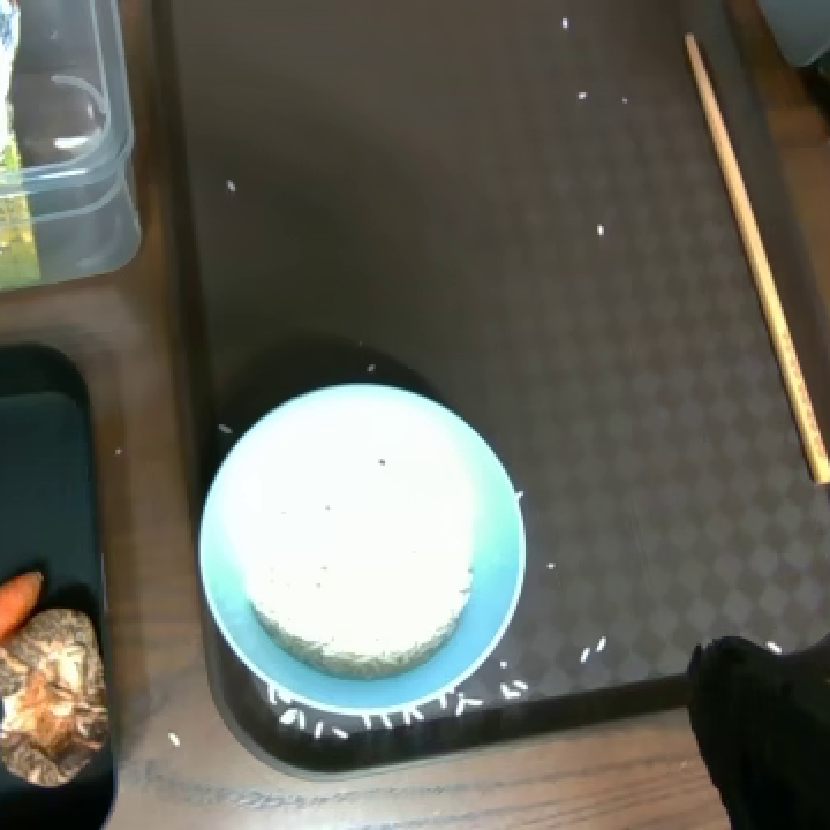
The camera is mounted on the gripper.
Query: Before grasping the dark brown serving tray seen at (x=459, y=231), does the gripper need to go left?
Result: No
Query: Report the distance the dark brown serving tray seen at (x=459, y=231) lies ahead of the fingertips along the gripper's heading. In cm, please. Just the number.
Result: 29
